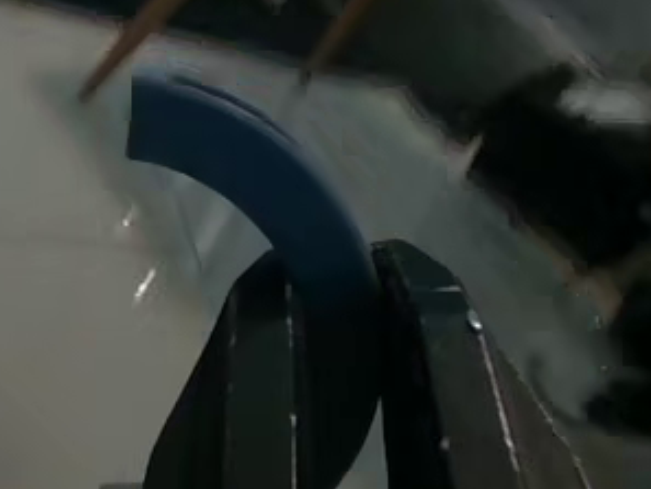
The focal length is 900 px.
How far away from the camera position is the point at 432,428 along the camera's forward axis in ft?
0.248

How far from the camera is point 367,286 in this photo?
9.5 cm

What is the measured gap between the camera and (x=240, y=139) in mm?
93

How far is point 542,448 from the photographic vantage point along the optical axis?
0.076 m

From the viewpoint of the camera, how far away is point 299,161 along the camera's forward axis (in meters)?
0.095

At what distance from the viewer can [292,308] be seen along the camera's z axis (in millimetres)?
93
